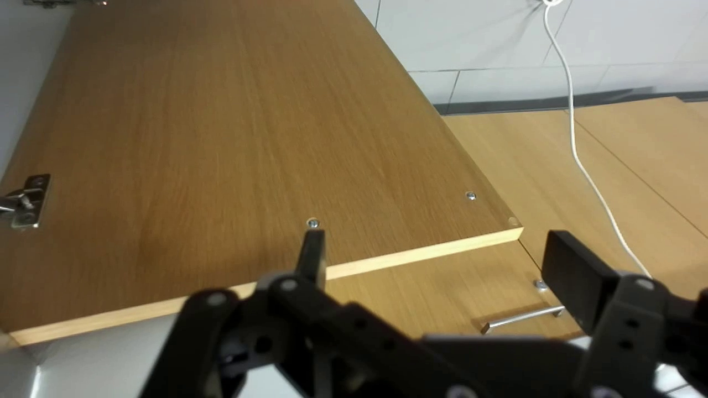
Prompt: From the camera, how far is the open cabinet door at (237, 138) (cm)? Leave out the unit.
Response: 42.8

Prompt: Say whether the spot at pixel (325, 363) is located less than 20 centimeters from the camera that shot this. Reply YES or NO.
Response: YES

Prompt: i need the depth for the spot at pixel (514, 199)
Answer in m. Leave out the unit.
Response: 0.971

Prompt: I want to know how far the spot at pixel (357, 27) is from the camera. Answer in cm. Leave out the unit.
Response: 65.3

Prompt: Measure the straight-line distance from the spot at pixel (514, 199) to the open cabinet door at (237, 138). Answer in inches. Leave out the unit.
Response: 29.3

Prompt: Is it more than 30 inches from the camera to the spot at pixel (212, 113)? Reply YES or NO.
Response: NO

